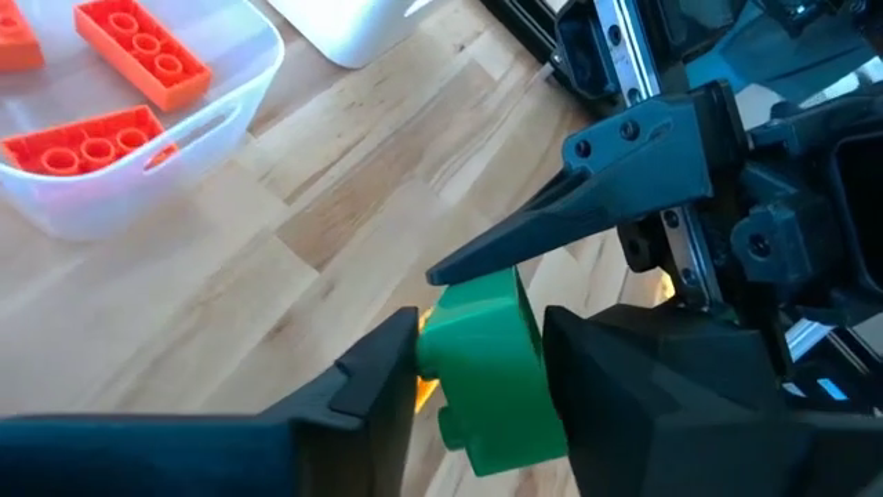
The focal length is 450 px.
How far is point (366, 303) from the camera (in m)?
0.292
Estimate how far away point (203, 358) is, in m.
0.234
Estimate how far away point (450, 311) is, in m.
0.103
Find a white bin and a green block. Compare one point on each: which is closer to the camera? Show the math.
White bin: pixel (80, 207), depth ~ 19.2 cm
Green block: pixel (479, 344), depth ~ 9.3 cm
Comparison: 9.3 < 19.2
Answer: green block
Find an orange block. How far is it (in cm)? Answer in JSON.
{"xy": [117, 26], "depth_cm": 25.2}
